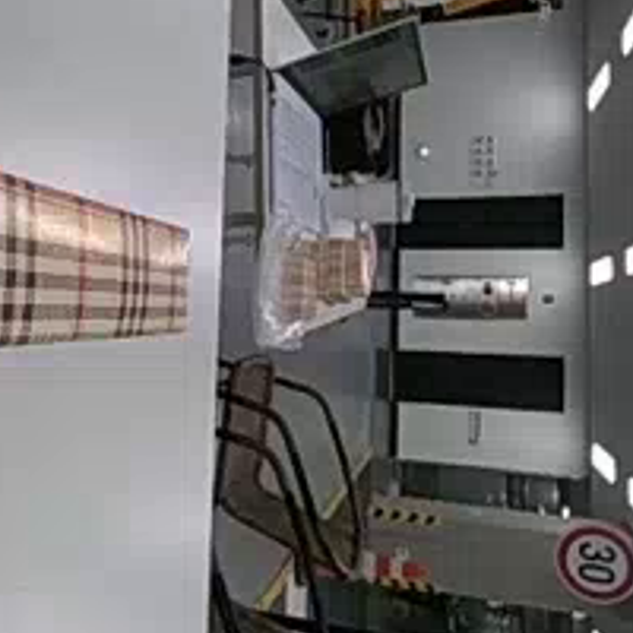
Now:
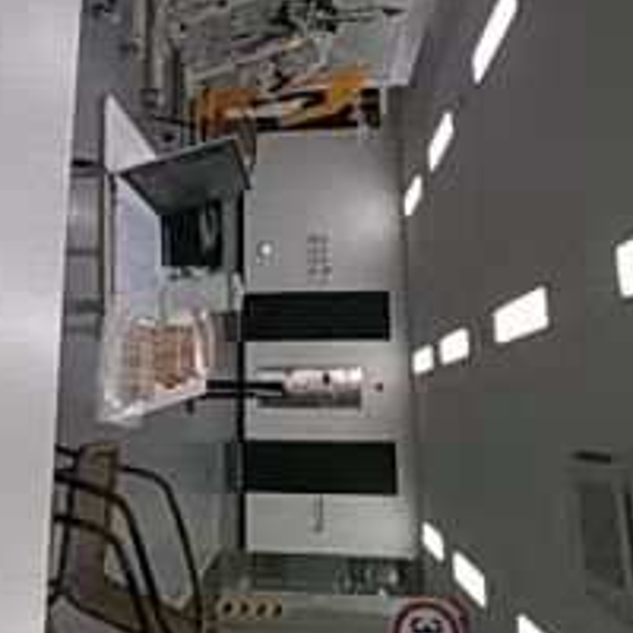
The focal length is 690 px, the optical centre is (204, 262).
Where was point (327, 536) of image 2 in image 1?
[483, 449]
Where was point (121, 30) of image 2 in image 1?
out of view
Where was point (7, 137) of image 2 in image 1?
[153, 20]
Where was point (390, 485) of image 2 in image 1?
[556, 402]
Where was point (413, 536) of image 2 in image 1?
[579, 455]
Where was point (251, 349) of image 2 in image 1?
[407, 257]
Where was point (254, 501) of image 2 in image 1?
[406, 411]
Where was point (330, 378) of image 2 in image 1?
[492, 288]
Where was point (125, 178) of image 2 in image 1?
[283, 75]
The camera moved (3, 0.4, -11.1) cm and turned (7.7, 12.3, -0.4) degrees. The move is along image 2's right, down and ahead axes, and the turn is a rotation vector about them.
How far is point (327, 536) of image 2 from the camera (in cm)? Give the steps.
Match in image 1: (483, 449)
Lens distortion: small
Without the rotation = (483, 449) rotated by (-7.7, -12.3, 0.4) degrees = (329, 540)
Parallax in y = 540 - 536 = 4 px, too small to triangulate
Depth ≈ 941.8 cm
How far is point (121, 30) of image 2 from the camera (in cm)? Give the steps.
Match in image 1: out of view, so can't triangulate
Depth ≈ 408.0 cm
